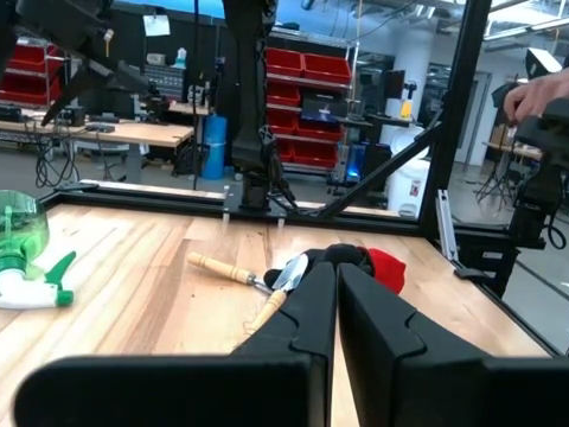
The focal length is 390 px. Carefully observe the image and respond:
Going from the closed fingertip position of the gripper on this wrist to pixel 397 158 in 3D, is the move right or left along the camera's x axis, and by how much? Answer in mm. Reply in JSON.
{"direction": "right", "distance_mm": 210}

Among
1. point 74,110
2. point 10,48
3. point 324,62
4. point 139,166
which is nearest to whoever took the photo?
point 10,48

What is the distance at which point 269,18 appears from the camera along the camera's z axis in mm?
609

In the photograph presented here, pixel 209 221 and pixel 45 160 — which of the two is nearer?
pixel 209 221

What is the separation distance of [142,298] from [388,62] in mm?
5093

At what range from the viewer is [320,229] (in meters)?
0.771

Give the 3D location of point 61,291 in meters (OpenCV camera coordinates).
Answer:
(-0.241, 0.084, 0.424)

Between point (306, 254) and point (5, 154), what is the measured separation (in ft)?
15.992

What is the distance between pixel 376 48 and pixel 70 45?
5.127 meters

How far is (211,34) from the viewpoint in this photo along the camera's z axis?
4867mm

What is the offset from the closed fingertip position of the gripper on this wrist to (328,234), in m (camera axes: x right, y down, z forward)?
(0.073, 0.021, 0.646)

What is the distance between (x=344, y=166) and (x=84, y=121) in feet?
10.503

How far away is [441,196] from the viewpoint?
768 mm

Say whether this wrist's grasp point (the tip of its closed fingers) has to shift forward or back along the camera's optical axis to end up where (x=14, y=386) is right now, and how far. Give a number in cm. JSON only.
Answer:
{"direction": "forward", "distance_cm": 20.7}

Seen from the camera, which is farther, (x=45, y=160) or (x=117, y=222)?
(x=45, y=160)

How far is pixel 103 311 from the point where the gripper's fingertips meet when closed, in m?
0.392

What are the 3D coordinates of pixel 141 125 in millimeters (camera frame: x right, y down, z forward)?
(-922, -572, 2534)

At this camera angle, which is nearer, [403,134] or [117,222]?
[117,222]

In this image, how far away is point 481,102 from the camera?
5.136 meters

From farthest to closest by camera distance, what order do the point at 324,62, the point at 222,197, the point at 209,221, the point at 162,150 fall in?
the point at 324,62, the point at 162,150, the point at 222,197, the point at 209,221

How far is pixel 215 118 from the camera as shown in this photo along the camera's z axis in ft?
14.949

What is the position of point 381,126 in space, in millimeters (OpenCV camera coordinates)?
(1112, -999, 4367)

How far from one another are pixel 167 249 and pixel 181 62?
4982 mm

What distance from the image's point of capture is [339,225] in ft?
2.585

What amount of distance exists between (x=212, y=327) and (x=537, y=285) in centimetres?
318.8

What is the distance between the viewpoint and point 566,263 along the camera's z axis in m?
3.304

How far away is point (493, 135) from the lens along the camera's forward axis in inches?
201.70
